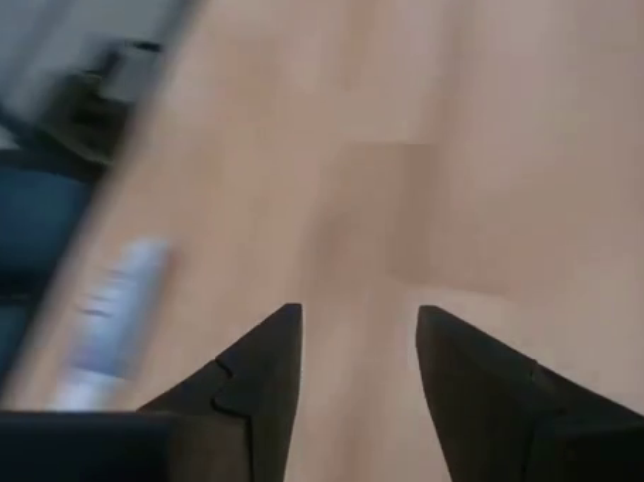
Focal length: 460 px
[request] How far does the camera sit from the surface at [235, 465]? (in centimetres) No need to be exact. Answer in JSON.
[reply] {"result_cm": 5}
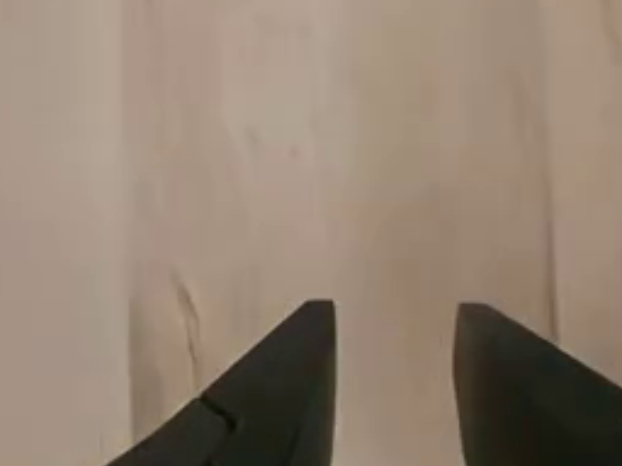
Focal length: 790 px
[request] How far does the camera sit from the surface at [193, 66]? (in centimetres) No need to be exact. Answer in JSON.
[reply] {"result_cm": 17}
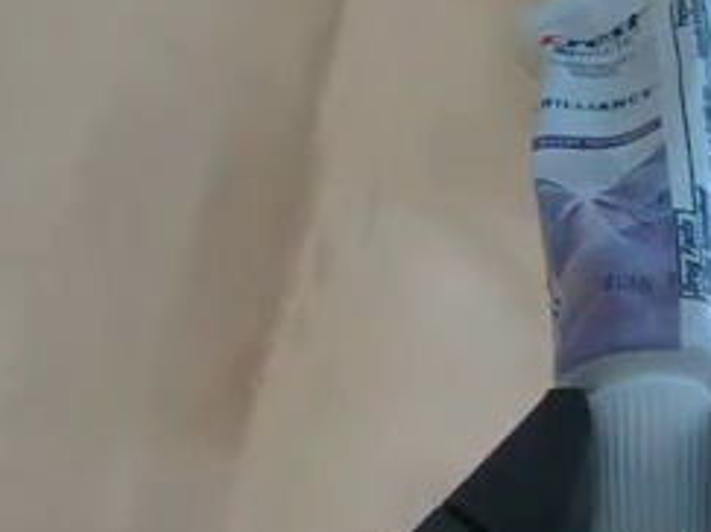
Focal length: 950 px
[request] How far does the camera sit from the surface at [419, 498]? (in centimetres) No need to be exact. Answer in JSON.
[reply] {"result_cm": 22}
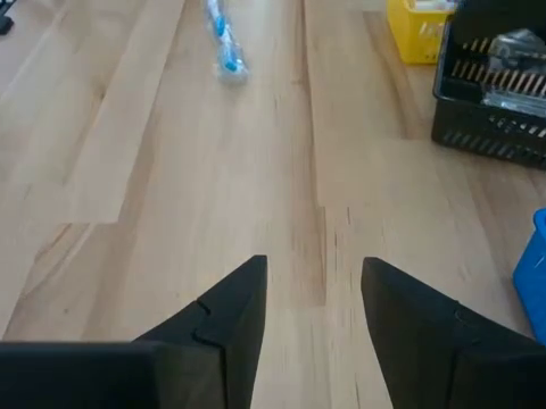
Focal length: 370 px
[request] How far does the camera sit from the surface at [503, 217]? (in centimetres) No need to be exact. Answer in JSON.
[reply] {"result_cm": 25}
